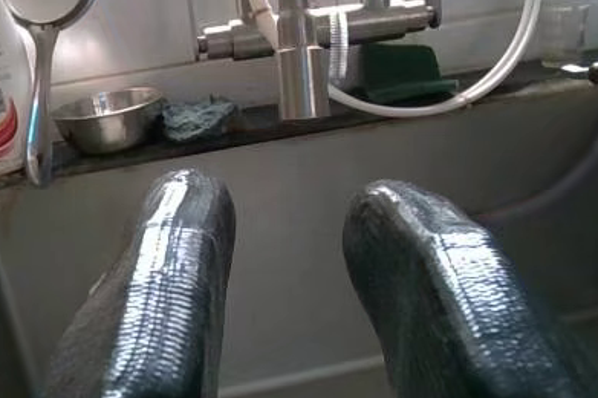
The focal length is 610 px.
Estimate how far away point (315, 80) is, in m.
0.272
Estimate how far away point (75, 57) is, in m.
0.472
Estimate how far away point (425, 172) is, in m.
0.484
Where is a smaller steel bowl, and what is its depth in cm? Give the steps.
Pixel: (104, 123)
Edge pixels: (61, 133), (160, 109)
Apparent span = sqrt((160 - 61)^2 + (133 - 109)^2) = 102 px
Physical span ≈ 7.4 cm
Distance from the camera = focal length * physical span / apparent span = 610 * 7.4 / 102 = 44.3 cm
